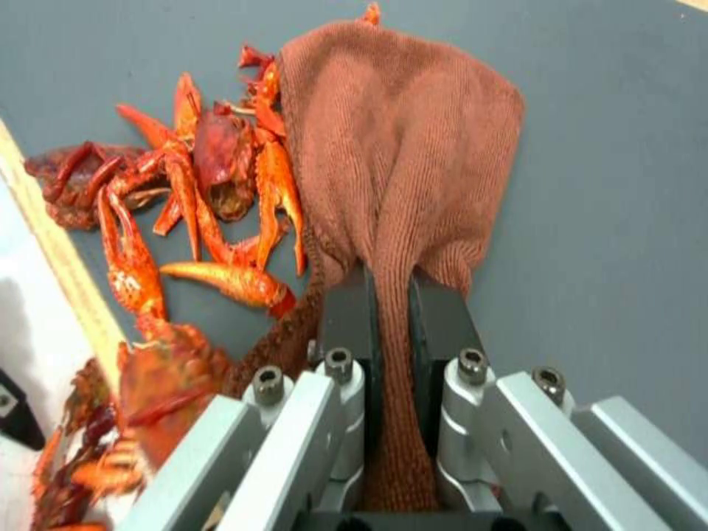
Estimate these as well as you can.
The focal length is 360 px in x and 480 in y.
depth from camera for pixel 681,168 approximately 0.182 m
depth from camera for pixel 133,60 approximately 0.216 m
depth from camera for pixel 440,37 approximately 0.238 m
